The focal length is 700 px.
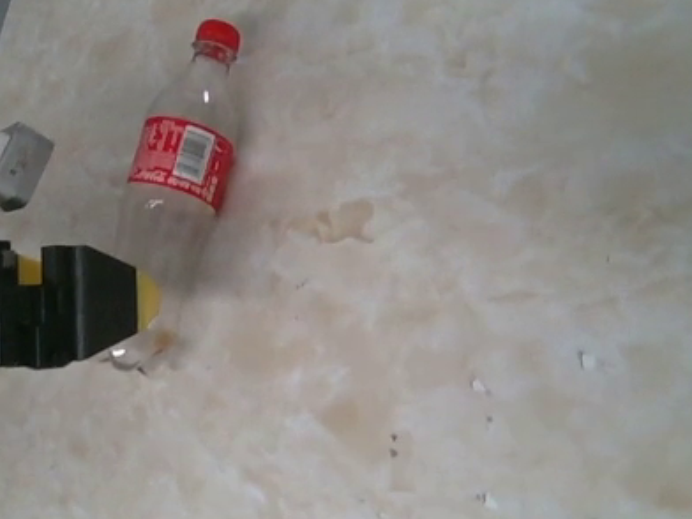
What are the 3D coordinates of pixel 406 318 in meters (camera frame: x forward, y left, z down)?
(0.374, -0.032, 0.032)

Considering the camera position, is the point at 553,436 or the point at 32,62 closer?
the point at 553,436

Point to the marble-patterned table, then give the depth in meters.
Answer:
[544,233], 0.351 meters

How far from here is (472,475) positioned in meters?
0.33

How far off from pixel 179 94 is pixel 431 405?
0.26m

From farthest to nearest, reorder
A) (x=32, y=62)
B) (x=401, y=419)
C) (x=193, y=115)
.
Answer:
1. (x=32, y=62)
2. (x=193, y=115)
3. (x=401, y=419)

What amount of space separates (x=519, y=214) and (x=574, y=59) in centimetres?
8.5

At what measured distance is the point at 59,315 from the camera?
0.33 meters

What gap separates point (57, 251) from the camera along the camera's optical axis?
0.34 metres

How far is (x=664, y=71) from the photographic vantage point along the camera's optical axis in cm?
34.8

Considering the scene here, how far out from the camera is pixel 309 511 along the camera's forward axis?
1.202ft

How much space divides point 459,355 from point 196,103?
0.23 metres

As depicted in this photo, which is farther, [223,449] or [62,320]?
[223,449]

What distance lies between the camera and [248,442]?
0.40m

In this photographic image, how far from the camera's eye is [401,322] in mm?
376

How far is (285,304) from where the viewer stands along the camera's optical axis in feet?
1.38

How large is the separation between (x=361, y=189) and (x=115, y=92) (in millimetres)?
285

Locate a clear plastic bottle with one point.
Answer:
(177, 189)

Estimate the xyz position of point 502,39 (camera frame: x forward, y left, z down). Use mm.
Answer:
(400, -84, -119)
